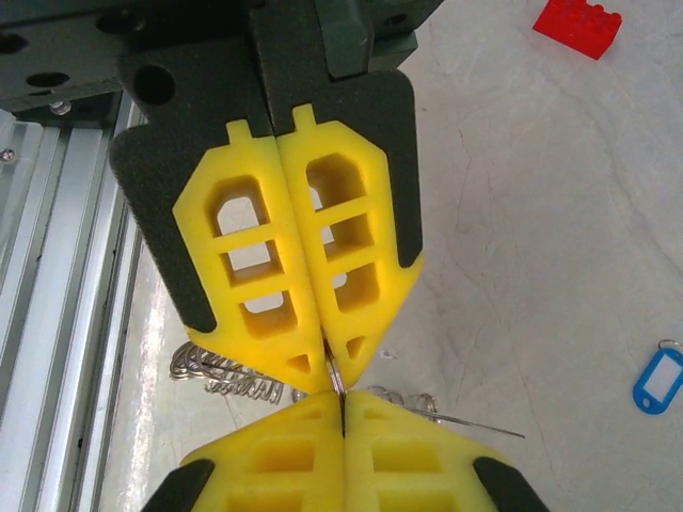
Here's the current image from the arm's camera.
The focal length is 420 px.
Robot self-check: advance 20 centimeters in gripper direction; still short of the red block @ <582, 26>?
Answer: Yes
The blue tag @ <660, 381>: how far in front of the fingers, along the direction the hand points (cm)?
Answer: 14.3 centimeters
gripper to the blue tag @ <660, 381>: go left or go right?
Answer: Right
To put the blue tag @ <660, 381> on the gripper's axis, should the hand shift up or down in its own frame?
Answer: Down
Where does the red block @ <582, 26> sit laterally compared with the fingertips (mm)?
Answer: Right by 205 millimeters
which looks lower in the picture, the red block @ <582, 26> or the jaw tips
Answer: The jaw tips
